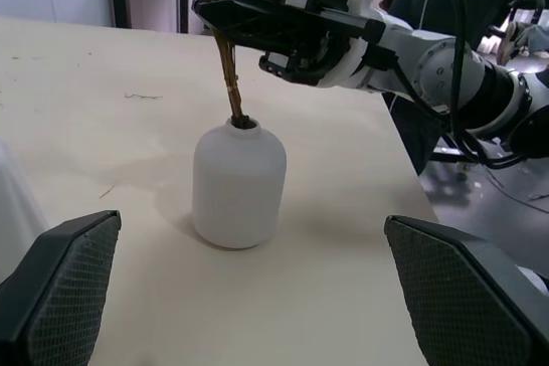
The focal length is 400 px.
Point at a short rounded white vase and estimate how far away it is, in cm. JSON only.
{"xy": [239, 164], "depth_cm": 27.5}
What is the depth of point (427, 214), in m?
0.360
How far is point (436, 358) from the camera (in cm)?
7.7
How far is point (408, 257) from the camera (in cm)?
8.8
